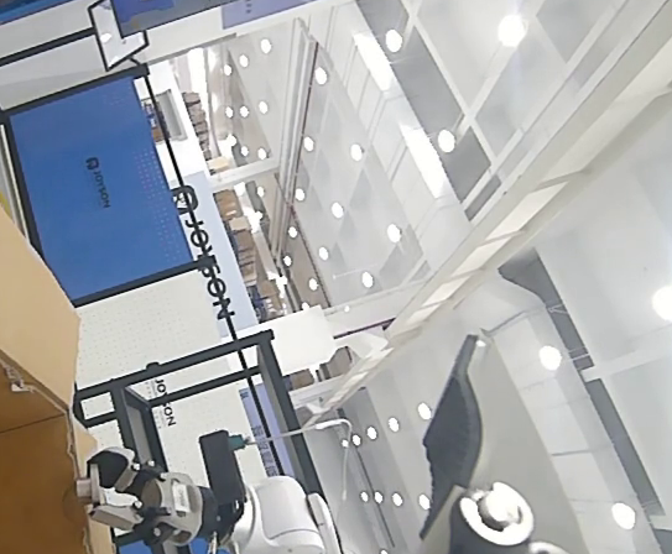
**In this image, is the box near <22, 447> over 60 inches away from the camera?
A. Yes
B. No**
B. No

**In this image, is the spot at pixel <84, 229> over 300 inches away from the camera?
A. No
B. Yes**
A. No

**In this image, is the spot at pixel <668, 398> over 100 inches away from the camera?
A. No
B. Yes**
B. Yes

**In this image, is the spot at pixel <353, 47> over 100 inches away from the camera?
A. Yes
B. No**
A. Yes

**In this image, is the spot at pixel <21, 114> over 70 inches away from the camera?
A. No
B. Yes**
B. Yes

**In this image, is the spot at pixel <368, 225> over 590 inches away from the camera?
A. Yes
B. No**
B. No

